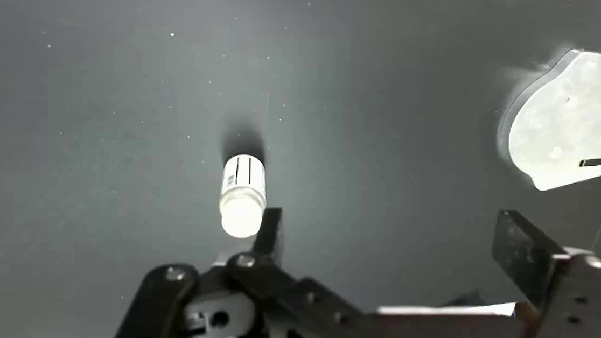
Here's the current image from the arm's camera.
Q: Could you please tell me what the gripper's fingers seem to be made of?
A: They seem to be made of black plastic or metal.
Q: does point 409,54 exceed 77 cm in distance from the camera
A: no
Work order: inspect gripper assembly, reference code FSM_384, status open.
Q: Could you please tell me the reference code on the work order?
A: The reference code on the work order is FSM_384.
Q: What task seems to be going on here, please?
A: Possibly picking up a small bottle
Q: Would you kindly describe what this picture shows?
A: A black gripper is above a dark grey surface on which a small white bottle lies, with part of a pale, curved object visible at the right edge.
